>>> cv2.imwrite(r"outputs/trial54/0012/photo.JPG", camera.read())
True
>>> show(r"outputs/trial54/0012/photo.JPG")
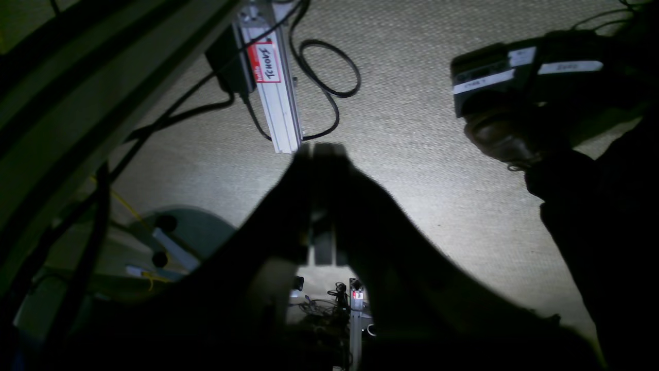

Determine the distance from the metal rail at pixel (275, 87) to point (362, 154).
30.1 centimeters

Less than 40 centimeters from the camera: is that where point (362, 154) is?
Nope

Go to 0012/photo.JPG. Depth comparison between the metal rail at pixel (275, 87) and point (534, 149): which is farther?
The metal rail at pixel (275, 87)

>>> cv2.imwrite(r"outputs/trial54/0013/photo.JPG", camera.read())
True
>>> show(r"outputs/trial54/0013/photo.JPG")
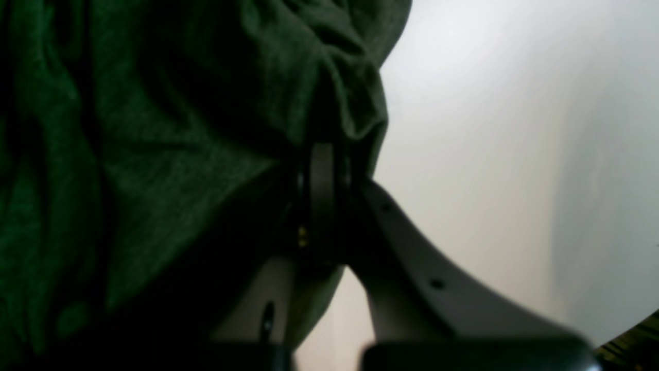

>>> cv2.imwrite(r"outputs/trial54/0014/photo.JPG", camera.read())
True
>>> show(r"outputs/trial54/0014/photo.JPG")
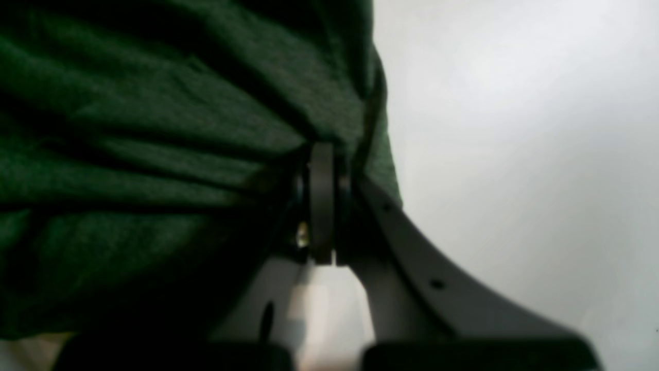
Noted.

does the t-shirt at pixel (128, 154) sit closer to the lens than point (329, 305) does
Yep

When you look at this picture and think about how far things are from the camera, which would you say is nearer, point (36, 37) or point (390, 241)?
Point (390, 241)

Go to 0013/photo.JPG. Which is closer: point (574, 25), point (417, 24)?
Point (417, 24)

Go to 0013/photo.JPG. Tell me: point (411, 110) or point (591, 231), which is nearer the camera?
Point (411, 110)

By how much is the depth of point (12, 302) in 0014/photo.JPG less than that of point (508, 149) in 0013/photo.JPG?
7.6 centimeters

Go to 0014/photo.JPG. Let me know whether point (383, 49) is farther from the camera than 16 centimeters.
Nope

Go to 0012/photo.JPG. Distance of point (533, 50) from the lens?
52.7 centimeters

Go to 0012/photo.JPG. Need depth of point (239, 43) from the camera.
53.8 centimeters

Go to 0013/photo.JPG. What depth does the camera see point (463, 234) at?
17.4 centimeters

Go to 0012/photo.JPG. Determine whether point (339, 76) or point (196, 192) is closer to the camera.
Point (339, 76)

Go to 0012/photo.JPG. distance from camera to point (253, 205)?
104.4 centimeters

